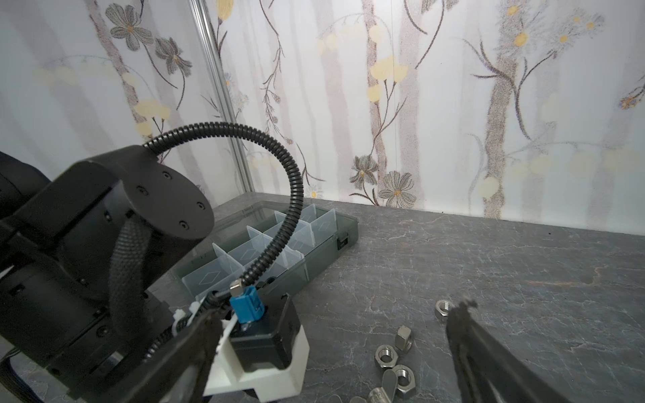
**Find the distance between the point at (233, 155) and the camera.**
Depth: 85.0 centimeters.

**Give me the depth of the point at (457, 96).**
About 47.2 centimeters.

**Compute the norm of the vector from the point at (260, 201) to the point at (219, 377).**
They're about 64.7 centimeters apart.

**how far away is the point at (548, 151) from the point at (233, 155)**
My estimate is 88.1 centimeters.

